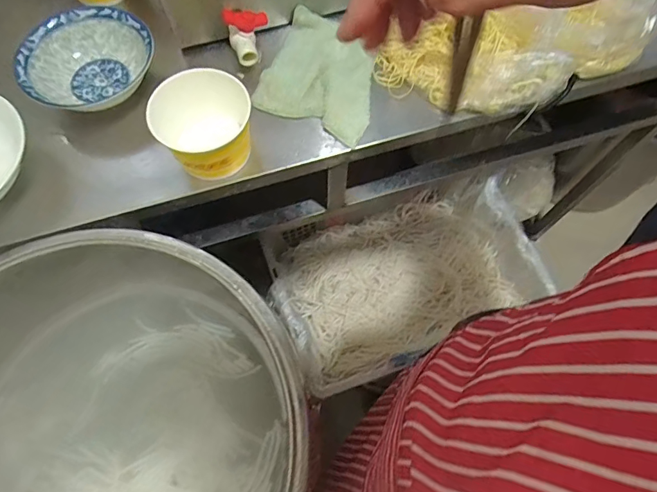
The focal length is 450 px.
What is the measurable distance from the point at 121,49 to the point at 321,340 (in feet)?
1.920

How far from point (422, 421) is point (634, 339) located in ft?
0.603

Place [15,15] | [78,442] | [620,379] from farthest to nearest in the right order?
[15,15], [78,442], [620,379]

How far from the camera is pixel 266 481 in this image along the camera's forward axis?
0.586m

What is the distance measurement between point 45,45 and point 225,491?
26.04 inches

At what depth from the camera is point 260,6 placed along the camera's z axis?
2.199 feet

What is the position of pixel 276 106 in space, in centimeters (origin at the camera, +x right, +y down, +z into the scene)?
(-7.3, -19.5, 62.6)

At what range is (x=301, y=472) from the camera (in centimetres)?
45.4

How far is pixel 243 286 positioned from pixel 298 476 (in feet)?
0.693

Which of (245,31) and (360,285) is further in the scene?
(360,285)

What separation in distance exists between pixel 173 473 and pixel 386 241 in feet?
1.875

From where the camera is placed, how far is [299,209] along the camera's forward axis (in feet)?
2.501

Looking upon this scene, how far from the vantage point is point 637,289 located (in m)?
0.198

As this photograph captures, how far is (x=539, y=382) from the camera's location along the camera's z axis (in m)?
0.233

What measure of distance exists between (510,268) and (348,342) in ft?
1.194

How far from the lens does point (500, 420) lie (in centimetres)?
25.2

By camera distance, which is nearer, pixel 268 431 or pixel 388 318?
pixel 268 431

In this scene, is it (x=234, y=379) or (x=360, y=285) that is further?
(x=360, y=285)

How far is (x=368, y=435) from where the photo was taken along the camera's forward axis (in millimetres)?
648

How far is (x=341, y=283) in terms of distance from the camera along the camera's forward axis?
89.4 cm

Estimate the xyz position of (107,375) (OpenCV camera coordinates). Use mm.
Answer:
(-313, 184, 634)

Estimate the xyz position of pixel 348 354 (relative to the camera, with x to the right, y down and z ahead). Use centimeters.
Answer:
(3.7, 20.5, 84.6)

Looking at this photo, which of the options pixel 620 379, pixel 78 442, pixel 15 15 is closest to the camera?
pixel 620 379
